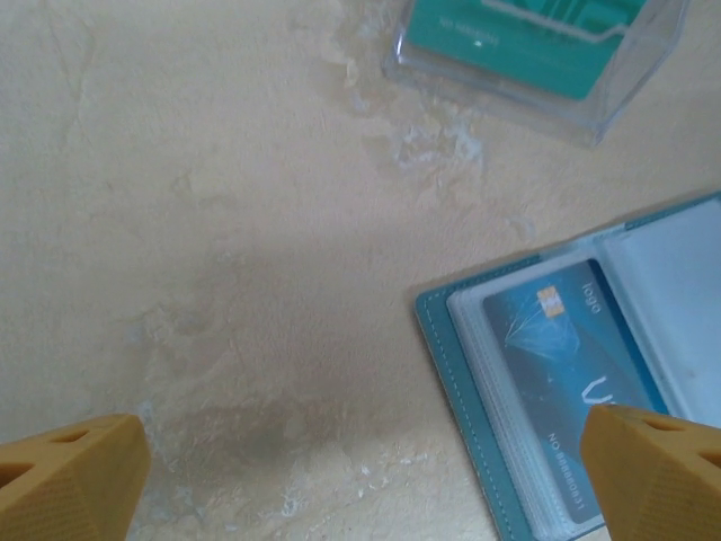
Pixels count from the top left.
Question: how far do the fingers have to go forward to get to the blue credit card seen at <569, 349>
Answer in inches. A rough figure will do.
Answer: 3 in

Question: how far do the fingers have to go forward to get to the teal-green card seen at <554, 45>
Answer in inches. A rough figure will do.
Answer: 5 in

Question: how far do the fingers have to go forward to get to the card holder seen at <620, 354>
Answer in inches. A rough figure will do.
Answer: 3 in

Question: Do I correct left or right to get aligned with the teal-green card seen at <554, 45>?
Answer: Right

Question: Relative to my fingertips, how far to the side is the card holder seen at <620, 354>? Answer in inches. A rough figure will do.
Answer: 4 in right

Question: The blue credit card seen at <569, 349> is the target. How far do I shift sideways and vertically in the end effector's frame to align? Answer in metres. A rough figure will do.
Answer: 0.08 m right; 0.03 m down

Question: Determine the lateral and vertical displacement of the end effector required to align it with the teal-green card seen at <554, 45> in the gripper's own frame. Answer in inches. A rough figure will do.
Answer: 3 in right; 3 in up

